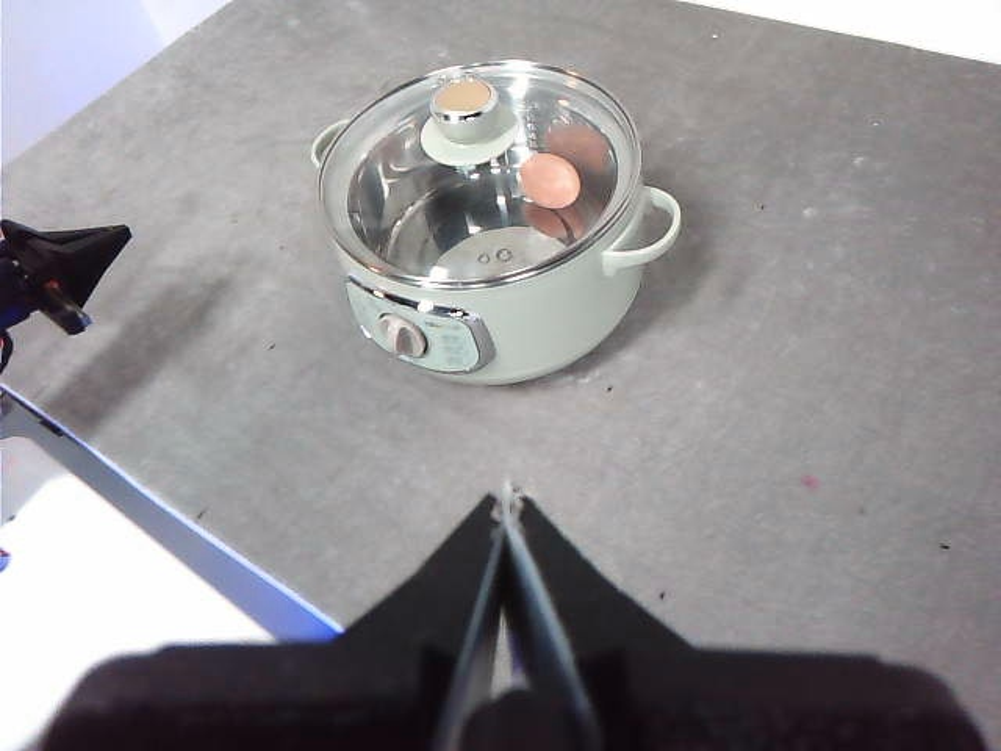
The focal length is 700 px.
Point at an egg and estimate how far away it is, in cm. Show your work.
Position in the image: (551, 179)
Opposite edges: (520, 181), (579, 181)
Size in the image = 579 - 520 = 59 px
Real size ~ 5.1 cm
Distance = focal length * real size / size in the image = 700 * 5.1 / 59 = 60.5 cm
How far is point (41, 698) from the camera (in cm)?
46.9
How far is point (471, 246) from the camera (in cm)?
64.0
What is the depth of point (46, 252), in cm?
51.1
